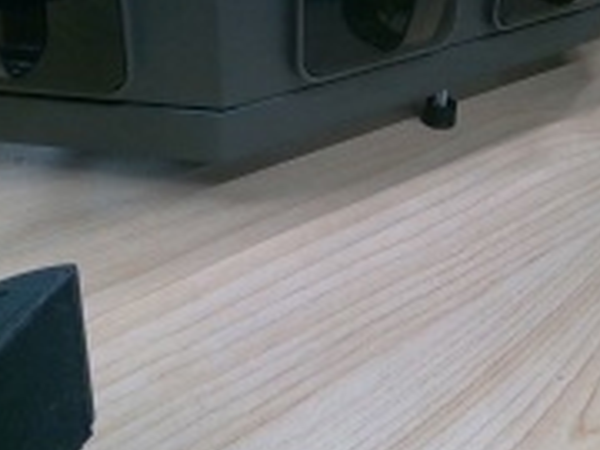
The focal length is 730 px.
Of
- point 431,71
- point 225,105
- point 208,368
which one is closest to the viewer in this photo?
point 208,368

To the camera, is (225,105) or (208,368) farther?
(225,105)

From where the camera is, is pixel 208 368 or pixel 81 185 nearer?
pixel 208 368

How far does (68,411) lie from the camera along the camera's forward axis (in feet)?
0.303

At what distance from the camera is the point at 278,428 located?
185 mm

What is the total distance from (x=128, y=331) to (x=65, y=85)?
8.9 cm

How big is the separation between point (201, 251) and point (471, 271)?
91 mm

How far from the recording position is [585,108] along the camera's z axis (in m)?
0.363

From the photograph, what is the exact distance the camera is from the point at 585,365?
0.211 meters

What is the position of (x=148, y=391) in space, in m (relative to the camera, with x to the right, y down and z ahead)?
(-0.040, 0.044, 0.192)

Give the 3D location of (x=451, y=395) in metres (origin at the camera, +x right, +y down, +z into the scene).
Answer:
(0.042, 0.047, 0.198)

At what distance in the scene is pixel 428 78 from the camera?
0.309m

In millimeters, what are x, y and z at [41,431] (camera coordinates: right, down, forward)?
(-30, 24, 85)

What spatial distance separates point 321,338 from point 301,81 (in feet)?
0.325

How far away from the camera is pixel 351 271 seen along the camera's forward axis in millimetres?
240

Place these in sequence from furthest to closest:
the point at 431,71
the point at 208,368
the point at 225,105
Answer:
1. the point at 431,71
2. the point at 225,105
3. the point at 208,368

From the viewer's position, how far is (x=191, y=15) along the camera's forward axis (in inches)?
9.00

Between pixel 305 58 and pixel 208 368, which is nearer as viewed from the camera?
pixel 208 368

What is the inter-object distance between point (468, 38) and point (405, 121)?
47 mm

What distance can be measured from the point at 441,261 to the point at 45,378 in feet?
0.592

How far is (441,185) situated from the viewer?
0.292m

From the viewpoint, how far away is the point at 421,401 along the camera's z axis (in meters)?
0.195
